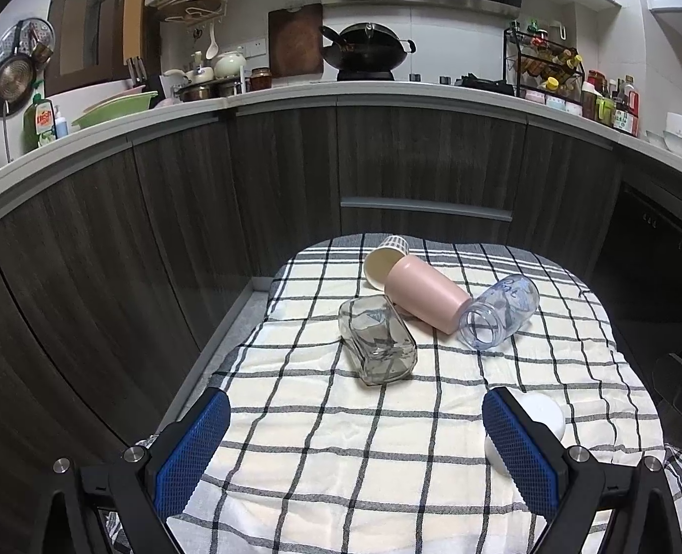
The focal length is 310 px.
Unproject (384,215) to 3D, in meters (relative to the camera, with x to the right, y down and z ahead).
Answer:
(0.147, -0.212, 1.020)

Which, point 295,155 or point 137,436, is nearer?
point 137,436

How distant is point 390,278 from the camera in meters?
0.41

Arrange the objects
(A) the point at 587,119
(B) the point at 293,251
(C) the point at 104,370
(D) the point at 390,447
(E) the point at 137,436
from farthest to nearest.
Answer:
(B) the point at 293,251, (A) the point at 587,119, (E) the point at 137,436, (C) the point at 104,370, (D) the point at 390,447

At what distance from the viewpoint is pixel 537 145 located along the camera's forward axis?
765mm

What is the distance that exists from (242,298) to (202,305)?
286 mm

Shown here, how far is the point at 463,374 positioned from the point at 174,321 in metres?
0.76

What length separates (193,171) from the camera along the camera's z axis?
793 millimetres

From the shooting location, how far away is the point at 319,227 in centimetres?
109.2

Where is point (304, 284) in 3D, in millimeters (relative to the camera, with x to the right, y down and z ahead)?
(-61, 12, 502)

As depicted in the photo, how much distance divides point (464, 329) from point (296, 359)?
0.727ft

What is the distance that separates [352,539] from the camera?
0.591 feet

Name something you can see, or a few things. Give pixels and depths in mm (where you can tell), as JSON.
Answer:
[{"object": "cloth", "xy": [335, 437], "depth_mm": 270}, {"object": "paper cup", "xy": [385, 261]}, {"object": "clear glass", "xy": [378, 339]}, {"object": "small table", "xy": [293, 363], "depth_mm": 358}, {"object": "pink cup", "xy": [427, 295], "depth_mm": 383}, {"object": "clear bluish cup", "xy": [499, 316]}]

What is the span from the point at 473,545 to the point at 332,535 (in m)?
0.12

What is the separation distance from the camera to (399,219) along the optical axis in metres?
1.02

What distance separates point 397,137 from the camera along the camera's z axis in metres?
0.87

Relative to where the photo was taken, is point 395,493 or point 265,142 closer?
point 395,493

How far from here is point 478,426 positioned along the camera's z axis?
266 mm
